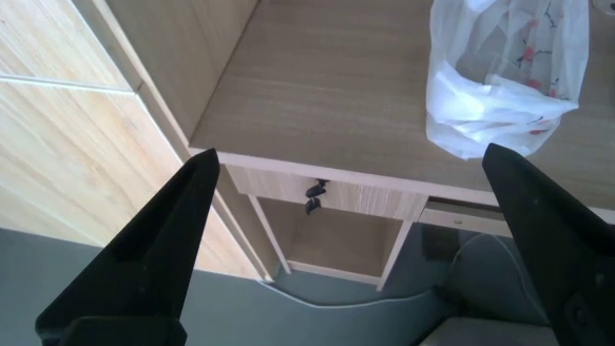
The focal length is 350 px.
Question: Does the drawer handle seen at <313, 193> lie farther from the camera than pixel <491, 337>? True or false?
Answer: False

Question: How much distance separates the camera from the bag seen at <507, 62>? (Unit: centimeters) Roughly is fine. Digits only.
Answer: 51

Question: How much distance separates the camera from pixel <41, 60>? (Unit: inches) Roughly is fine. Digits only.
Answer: 14

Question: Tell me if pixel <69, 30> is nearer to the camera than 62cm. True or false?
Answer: True

